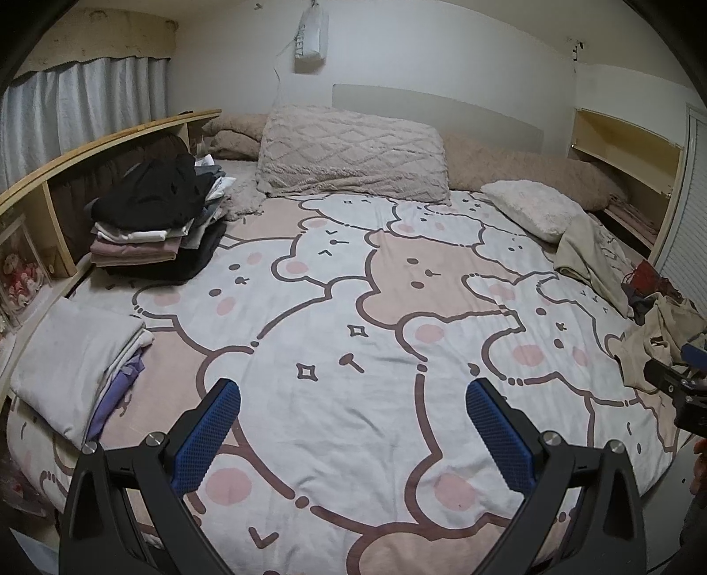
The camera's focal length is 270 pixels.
Work out whether the black garment at <150, 195> or the surface at <162, 339> is the more distant one. The black garment at <150, 195>.
How far is the large quilted pillow at <353, 155> from me, looking through this camera? 81.0 cm.
Report the depth value at the surface at <266, 265>. 51.3 cm.
